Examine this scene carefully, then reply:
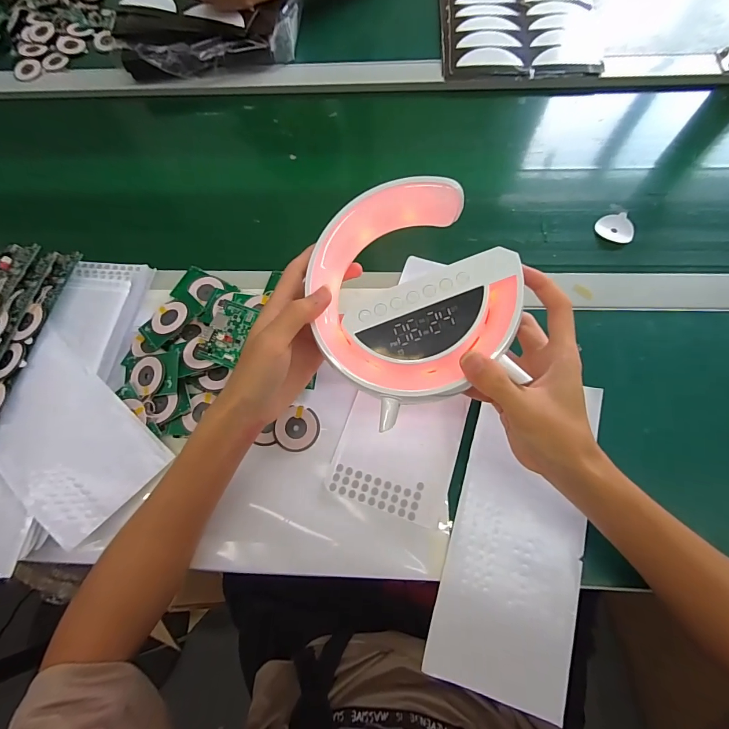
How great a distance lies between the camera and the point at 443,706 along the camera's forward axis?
1.248ft

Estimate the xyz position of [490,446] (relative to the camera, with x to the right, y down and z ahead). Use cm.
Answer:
(11.1, 7.2, 32.9)

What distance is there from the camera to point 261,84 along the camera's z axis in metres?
0.531

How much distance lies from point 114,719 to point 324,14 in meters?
0.869

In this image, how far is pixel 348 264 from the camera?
29.9 centimetres

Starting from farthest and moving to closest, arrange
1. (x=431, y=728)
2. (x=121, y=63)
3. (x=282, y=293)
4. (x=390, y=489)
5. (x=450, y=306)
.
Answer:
(x=121, y=63), (x=431, y=728), (x=390, y=489), (x=282, y=293), (x=450, y=306)

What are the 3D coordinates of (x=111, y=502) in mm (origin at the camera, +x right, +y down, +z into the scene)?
(-211, 115, 313)

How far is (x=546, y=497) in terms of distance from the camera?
12.23 inches

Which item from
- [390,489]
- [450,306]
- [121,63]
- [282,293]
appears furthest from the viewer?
[121,63]

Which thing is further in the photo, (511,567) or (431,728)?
(431,728)

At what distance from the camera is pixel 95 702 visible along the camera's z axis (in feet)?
0.777

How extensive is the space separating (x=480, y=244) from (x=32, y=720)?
1.721 feet

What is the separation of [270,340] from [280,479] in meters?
0.149

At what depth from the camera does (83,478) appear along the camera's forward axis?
31.5 cm

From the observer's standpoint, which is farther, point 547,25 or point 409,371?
point 547,25

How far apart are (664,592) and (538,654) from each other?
9.9 cm

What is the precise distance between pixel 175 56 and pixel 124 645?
25.83 inches

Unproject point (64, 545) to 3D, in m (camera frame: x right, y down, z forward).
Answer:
(-0.238, 0.144, 0.297)

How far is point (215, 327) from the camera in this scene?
359mm

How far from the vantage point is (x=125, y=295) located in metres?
0.375

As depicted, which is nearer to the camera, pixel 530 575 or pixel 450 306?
pixel 450 306

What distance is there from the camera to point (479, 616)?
0.948ft

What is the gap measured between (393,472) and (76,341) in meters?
0.321
